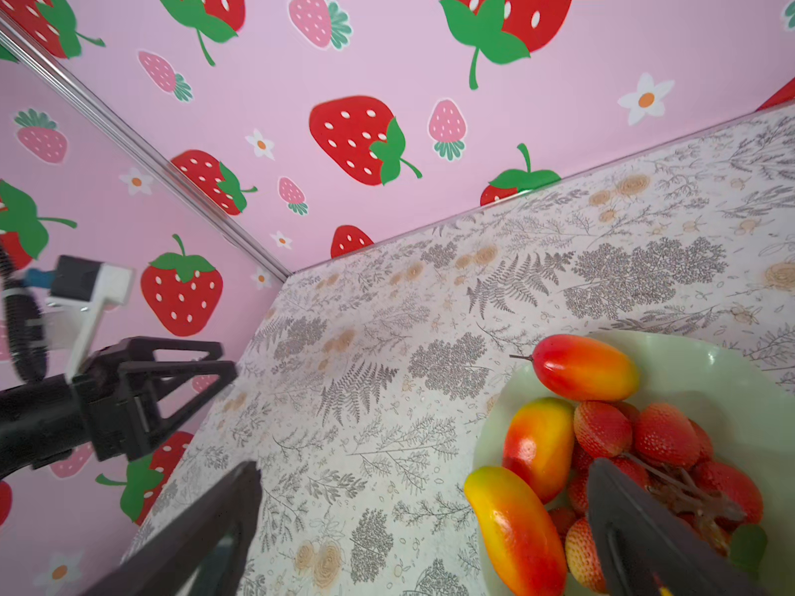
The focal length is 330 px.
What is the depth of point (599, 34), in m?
0.421
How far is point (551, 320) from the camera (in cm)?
39.8
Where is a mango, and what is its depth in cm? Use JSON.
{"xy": [524, 545], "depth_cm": 20.6}
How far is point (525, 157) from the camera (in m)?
0.561
